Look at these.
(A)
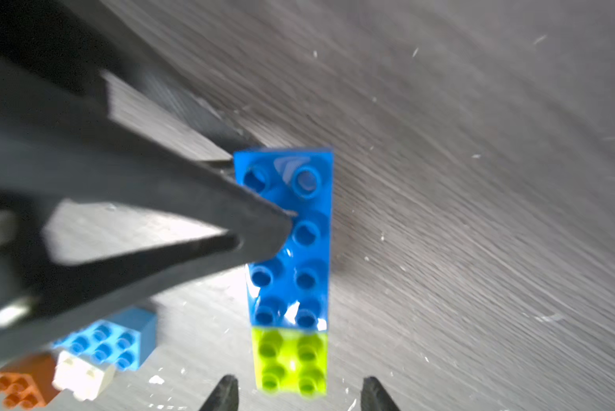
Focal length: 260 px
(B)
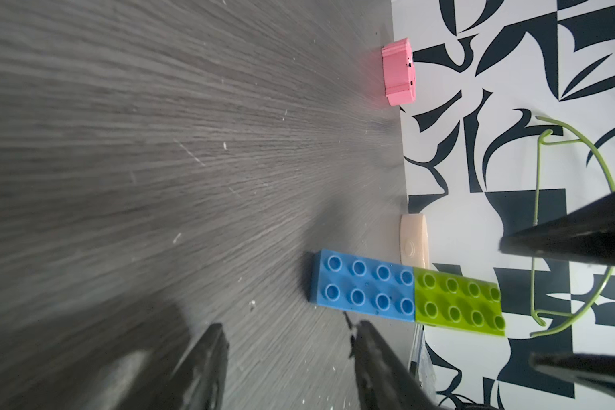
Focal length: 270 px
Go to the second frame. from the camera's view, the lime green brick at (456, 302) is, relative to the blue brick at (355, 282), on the right.
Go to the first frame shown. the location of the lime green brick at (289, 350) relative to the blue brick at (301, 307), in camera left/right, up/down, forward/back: 0.2 inches left, 0.7 inches down and 0.3 inches forward
